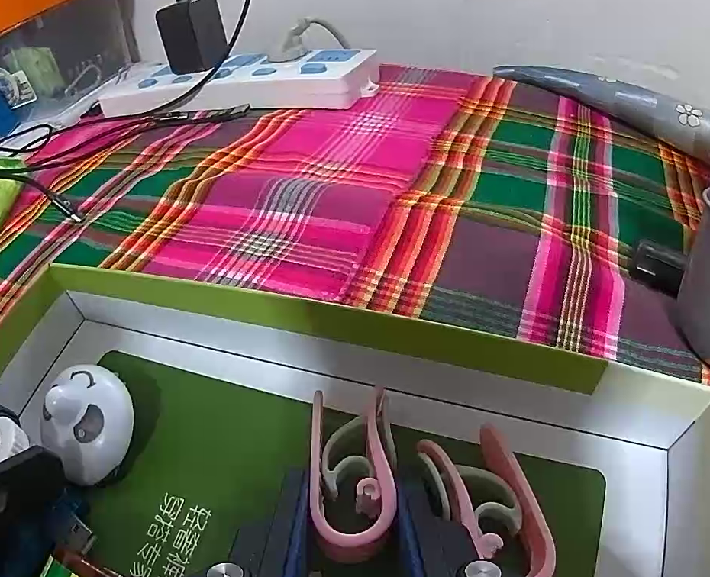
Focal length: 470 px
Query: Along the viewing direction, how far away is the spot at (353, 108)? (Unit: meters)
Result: about 0.315m
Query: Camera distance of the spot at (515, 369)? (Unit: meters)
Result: about 0.119m
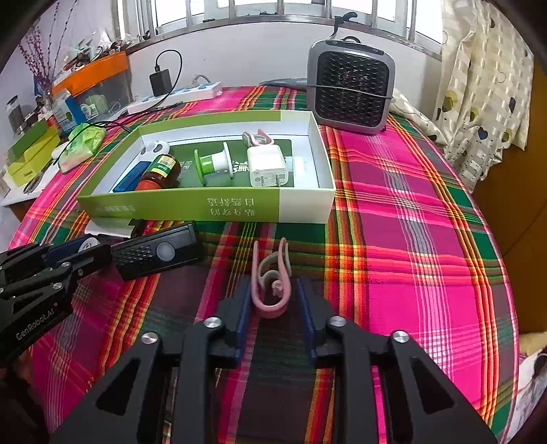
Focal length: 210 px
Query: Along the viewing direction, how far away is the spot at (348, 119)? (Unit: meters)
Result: about 0.241m
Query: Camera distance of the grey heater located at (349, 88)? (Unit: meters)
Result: about 0.209m
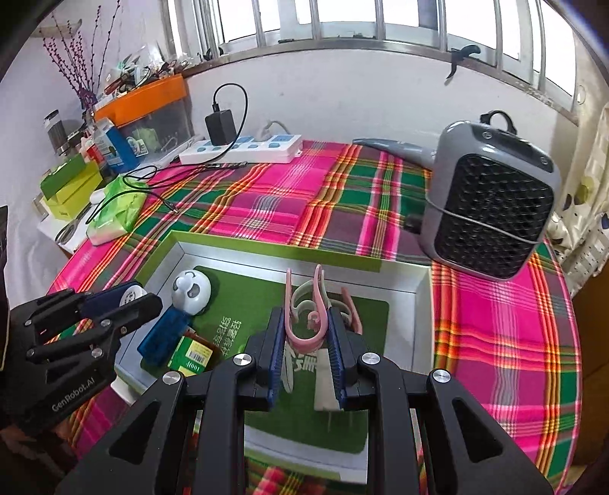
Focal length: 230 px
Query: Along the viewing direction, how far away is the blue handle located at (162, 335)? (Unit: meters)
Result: about 0.155m
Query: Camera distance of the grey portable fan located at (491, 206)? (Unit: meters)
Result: about 0.128m
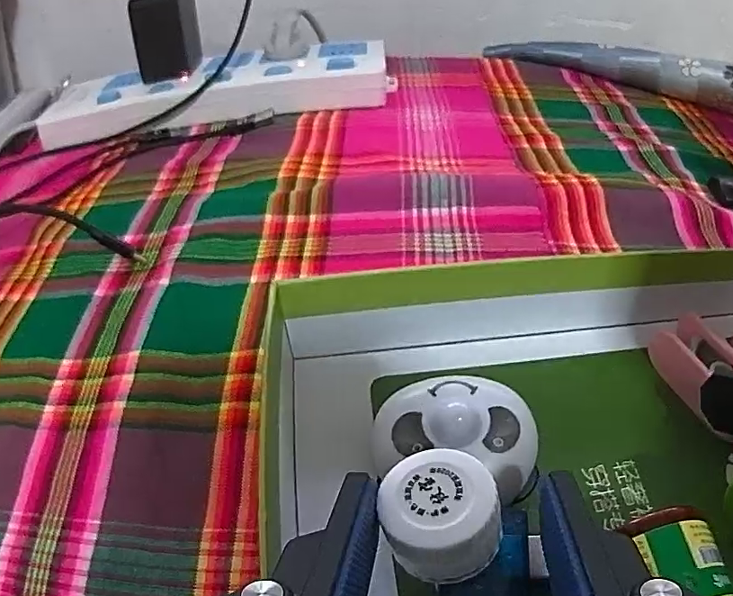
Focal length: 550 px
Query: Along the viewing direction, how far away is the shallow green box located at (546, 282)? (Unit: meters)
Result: about 0.171m
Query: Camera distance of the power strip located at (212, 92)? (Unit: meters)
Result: about 0.335m
